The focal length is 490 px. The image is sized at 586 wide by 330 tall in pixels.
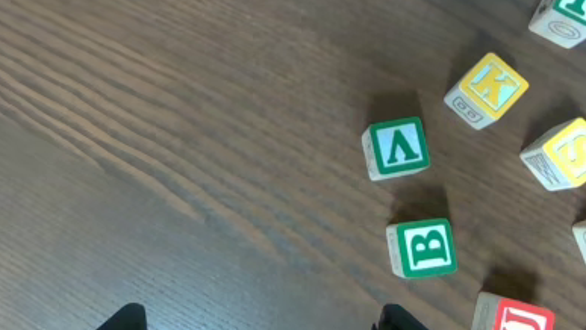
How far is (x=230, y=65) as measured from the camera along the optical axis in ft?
1.065

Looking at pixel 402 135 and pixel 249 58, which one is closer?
pixel 402 135

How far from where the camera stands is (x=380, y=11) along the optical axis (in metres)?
0.331

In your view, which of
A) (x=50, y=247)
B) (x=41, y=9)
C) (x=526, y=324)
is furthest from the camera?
(x=41, y=9)

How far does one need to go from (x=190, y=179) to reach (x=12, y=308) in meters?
0.140

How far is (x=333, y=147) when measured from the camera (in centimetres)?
31.8

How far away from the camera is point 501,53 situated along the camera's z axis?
0.328m

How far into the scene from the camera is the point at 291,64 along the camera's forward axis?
32.5cm

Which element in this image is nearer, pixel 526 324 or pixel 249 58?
pixel 526 324

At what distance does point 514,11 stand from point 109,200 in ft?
0.958

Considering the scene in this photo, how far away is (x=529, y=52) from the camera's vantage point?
1.076ft

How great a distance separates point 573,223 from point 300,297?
0.568 ft

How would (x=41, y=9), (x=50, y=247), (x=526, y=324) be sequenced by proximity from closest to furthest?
1. (x=526, y=324)
2. (x=50, y=247)
3. (x=41, y=9)

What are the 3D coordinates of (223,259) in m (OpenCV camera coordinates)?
(-0.044, 0.059, 0.307)

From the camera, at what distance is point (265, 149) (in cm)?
31.7

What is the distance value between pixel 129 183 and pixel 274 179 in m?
0.094

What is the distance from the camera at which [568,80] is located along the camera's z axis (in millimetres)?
326

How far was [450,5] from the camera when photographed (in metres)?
0.332

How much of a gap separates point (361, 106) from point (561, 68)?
0.427 ft

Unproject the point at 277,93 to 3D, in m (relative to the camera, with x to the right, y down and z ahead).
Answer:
(-0.011, -0.047, 0.323)

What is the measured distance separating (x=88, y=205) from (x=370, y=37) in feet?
0.705

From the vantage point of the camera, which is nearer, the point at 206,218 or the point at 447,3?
the point at 206,218

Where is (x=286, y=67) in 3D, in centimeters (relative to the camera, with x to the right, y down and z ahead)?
(-0.5, -6.4, 32.5)
